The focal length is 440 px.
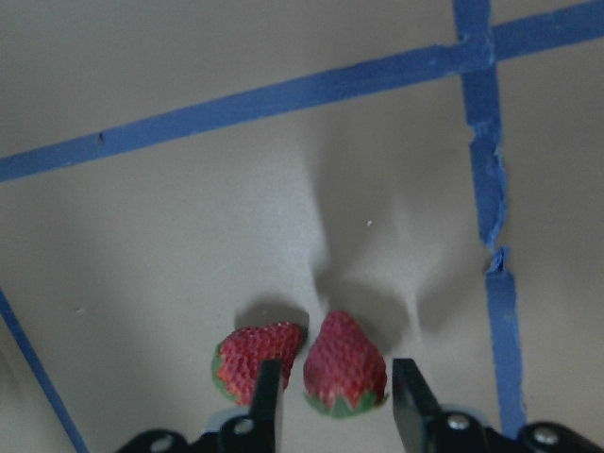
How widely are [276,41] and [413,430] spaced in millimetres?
127

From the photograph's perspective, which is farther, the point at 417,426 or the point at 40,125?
the point at 40,125

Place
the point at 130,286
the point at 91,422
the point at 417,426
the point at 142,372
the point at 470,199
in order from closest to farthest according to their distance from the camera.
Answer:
the point at 417,426, the point at 470,199, the point at 130,286, the point at 142,372, the point at 91,422

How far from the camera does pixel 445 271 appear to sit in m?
0.156

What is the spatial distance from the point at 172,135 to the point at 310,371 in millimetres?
99

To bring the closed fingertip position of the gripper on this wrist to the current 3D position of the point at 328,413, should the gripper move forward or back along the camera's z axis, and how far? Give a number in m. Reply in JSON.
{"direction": "back", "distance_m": 0.022}

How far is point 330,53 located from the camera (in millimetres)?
138

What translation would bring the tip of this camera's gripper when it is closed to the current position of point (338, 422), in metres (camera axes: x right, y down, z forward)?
(0.004, 0.030, 0.038)

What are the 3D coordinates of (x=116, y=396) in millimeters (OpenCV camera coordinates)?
(-99, 90, 232)

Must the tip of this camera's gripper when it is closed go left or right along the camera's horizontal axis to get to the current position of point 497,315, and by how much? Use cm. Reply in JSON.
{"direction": "right", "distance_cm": 5.8}

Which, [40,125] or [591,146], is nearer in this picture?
[591,146]

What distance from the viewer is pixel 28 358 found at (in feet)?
0.786

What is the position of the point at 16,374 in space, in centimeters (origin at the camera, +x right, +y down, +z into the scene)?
(-16.3, 8.3, 24.8)

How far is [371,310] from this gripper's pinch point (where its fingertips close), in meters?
0.031

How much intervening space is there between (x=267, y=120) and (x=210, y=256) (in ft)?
0.204

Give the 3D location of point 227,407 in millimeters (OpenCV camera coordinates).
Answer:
(-37, 87, 213)

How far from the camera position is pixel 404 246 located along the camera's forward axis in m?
0.157

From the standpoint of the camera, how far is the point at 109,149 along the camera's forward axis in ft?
0.569

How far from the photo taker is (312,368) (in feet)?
0.473

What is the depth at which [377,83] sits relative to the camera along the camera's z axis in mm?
138

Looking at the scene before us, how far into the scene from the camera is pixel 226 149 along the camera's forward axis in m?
0.160

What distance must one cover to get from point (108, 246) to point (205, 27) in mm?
104

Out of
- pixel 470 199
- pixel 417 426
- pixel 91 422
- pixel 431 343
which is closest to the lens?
pixel 417 426

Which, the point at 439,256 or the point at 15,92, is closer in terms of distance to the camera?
the point at 439,256

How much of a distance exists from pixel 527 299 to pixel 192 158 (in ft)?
0.429

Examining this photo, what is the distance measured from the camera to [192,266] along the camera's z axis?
18.5 centimetres

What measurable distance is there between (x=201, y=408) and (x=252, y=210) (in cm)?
11.3
